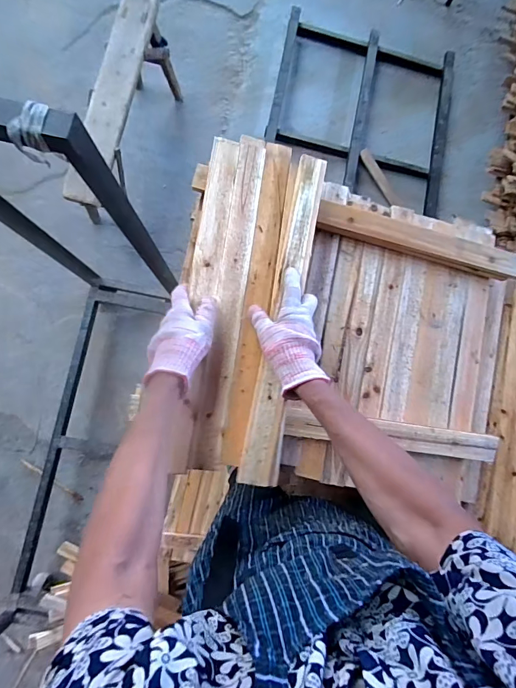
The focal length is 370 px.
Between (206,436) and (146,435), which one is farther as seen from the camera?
(206,436)

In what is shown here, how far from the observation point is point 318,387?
1.494 ft

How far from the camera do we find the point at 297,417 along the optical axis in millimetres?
578

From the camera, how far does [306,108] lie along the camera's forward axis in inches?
81.05

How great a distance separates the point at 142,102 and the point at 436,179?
1.677 m

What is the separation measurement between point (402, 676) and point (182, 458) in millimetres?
338

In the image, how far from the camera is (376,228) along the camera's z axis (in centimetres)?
62.8

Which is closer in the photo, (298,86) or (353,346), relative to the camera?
(353,346)

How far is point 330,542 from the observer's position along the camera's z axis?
0.481 meters

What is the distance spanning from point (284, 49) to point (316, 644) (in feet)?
8.556

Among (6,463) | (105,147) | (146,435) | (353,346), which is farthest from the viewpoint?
(6,463)

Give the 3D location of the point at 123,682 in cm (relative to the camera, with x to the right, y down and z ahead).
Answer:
(-8.3, 20.9, 23.4)

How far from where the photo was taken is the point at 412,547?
370mm

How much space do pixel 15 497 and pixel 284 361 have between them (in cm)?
194.3

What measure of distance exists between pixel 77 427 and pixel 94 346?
390 millimetres

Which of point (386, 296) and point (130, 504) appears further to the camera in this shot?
point (386, 296)

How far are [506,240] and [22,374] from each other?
2483 mm

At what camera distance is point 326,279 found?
63.7 cm

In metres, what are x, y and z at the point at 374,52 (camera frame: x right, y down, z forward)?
(0.664, -1.665, 2.044)

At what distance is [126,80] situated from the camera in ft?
5.065

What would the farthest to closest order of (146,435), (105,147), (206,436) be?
(105,147) → (206,436) → (146,435)

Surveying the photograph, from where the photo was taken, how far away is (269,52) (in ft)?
6.777

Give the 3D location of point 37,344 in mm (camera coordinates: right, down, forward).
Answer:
(-1096, 2, 1858)
